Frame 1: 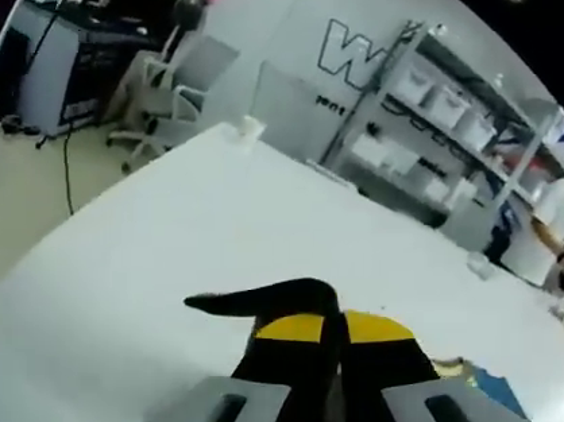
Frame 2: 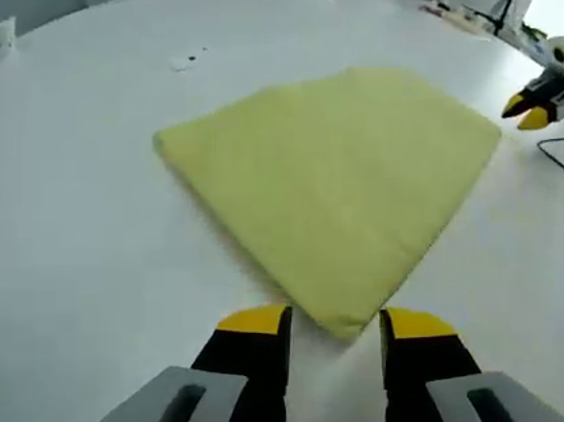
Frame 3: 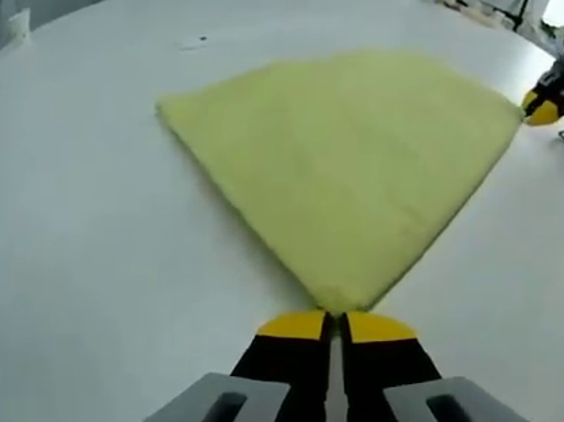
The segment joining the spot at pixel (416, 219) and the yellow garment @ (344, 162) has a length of 0.06 m.
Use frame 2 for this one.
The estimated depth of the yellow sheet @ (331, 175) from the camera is 0.22 m.
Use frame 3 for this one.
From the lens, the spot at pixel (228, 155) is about 0.18 m away.
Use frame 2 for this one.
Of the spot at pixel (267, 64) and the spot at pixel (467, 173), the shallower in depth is the spot at pixel (467, 173).
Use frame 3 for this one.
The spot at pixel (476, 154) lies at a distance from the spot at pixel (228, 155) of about 0.21 m.
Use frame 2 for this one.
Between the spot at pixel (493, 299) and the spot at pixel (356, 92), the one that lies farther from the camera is the spot at pixel (356, 92).
